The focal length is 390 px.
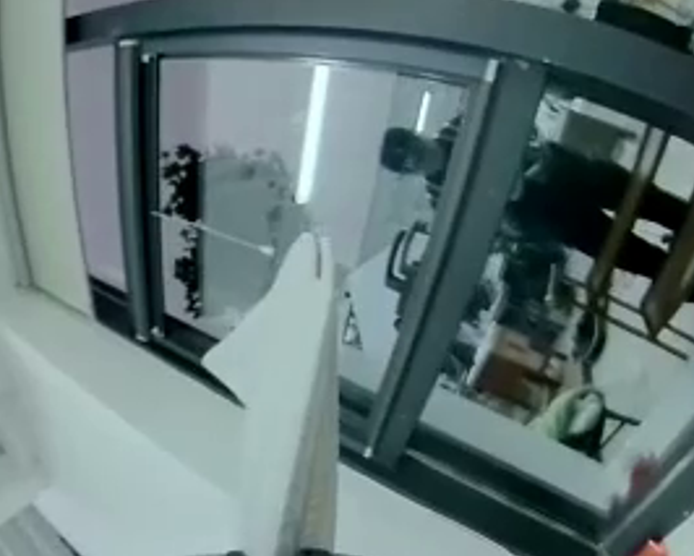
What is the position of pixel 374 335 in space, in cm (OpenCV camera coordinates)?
(6.1, 12.3, 85.8)

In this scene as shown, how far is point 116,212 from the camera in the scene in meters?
1.044

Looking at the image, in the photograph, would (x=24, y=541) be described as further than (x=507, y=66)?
Yes

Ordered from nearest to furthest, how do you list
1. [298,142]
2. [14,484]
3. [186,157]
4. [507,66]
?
1. [507,66]
2. [298,142]
3. [186,157]
4. [14,484]

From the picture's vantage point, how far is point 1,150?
1.083 meters

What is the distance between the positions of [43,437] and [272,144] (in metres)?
1.618

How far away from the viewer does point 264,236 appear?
2.970 ft

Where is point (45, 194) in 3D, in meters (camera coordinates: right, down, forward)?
(-0.950, -0.316, 1.066)

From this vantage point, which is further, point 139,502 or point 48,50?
point 139,502

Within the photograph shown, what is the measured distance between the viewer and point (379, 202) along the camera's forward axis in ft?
2.529

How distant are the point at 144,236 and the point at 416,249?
72.3 cm

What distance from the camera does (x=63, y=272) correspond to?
1.161 metres

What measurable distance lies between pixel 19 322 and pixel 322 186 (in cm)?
119.6

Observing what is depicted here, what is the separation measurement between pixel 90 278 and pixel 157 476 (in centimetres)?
67.8

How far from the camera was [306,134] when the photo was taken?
2.616ft

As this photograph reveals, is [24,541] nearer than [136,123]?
No

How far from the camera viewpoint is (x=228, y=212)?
92.8cm

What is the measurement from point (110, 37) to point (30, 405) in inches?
56.53

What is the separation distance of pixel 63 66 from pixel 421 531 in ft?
4.809

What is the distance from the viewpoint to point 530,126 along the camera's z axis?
1.936 feet

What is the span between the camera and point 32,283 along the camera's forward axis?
131.5 cm

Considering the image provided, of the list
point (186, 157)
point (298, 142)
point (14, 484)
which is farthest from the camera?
point (14, 484)

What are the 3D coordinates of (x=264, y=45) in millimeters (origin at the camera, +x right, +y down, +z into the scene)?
(-138, -440, 703)
